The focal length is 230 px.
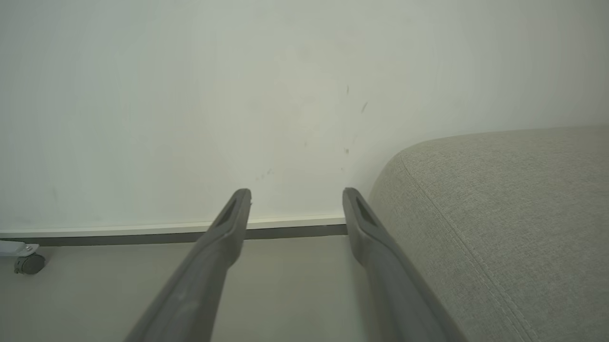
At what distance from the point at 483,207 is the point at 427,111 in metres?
0.292

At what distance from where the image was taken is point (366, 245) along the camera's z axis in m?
0.079

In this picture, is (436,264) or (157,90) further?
(157,90)

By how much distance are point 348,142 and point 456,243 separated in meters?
0.313

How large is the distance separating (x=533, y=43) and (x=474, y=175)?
0.338 meters

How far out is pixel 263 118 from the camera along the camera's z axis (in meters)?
0.456

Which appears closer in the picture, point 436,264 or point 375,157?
point 436,264

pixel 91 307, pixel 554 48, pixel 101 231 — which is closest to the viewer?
pixel 554 48

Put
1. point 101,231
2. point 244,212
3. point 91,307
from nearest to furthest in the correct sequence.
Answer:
point 244,212, point 91,307, point 101,231

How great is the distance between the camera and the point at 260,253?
0.596m

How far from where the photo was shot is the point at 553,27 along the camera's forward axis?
0.359m

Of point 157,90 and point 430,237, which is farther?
point 157,90

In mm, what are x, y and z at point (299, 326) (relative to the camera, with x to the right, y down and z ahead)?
(-12, 274, 444)

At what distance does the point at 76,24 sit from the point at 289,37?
14.54 inches

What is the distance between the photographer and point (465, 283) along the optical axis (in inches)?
7.20

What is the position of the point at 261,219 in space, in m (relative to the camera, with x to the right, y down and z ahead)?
(-0.113, 0.085, 0.594)

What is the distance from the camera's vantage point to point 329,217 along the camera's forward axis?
58.0 centimetres

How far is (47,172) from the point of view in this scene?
1.761 ft

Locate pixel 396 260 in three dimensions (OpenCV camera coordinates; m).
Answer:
(0.027, 0.022, 0.069)

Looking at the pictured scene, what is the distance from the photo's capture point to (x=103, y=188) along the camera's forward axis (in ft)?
1.829

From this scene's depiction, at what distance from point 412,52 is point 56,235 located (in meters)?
1.010

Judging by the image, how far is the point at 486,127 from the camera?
45.5 cm

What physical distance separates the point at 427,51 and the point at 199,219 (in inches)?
24.21
